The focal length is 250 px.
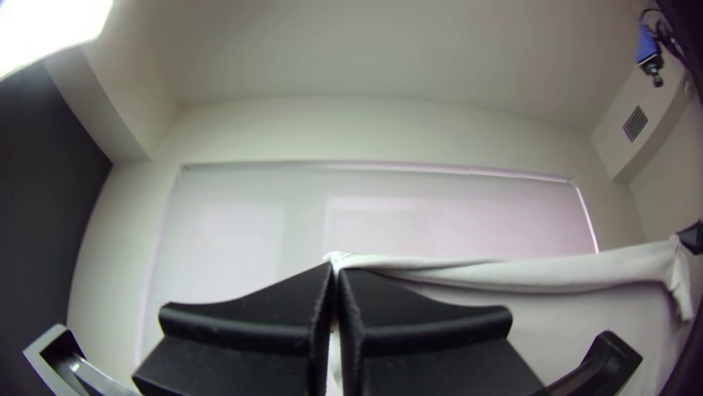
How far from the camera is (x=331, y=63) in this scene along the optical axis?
34.96 inches

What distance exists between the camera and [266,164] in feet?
2.84

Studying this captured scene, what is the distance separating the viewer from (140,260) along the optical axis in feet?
2.34

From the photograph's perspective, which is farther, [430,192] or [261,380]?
[430,192]

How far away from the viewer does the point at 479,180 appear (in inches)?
31.26

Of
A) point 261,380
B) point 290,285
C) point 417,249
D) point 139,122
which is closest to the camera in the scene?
point 261,380

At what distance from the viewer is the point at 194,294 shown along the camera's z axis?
658 mm

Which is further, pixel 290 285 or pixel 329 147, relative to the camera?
pixel 329 147

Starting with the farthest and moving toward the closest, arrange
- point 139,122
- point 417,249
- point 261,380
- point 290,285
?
point 139,122, point 417,249, point 290,285, point 261,380

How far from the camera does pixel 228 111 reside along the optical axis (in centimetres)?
102.1

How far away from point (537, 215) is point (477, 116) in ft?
1.60

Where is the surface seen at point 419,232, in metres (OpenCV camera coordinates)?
(0.250, 0.093, 0.727)

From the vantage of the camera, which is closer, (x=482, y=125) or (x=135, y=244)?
(x=135, y=244)

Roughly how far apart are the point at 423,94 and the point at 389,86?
0.15 meters

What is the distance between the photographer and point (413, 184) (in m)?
0.80

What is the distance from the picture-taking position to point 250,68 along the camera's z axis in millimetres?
916

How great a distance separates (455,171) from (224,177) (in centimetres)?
82.0

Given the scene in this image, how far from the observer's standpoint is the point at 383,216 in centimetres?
75.5

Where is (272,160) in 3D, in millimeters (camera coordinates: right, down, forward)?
(-224, -144, 870)

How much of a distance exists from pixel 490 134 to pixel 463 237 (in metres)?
0.49

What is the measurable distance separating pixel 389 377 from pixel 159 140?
131.1 cm

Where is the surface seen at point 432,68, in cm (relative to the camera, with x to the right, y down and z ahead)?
(38.2, -52.3, 84.8)

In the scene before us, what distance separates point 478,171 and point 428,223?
29.5 centimetres
